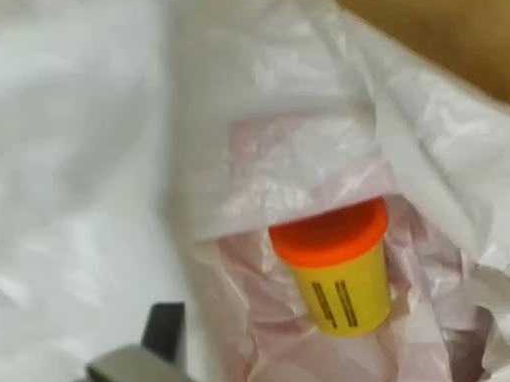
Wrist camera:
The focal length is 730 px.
How far does the camera sit from the orange lid (centimeters)? Just the number.
=> 30.0
the orange lid how wide
I need it in centimeters. Just the number.
=> 2.2
Give me a length estimate for the orange lid. I need it in centimeters. Just the number.
=> 4.7
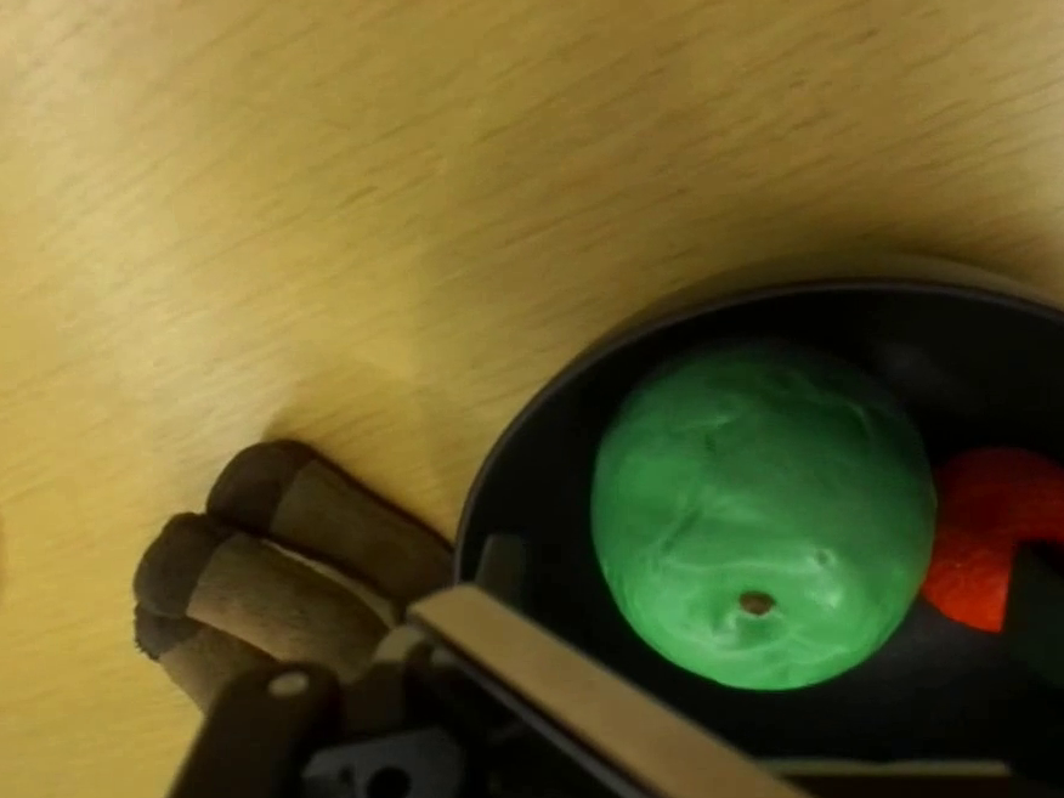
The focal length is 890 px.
How far does the camera sit from the round green fruit (centimeters)? Just the number.
=> 17.2
the round green fruit how wide
I need it in centimeters. Just the number.
=> 7.2
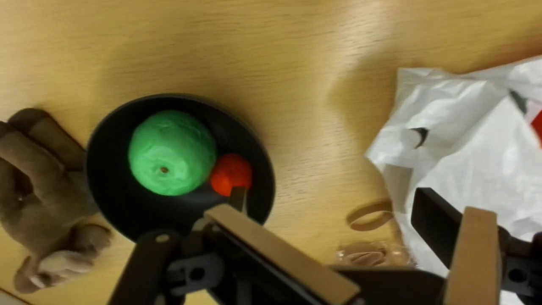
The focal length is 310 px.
How far does the camera sit from the black bowl (centimeters)? Just the number.
=> 34.6
the green round fruit how wide
I need it in centimeters. Just the number.
=> 7.5
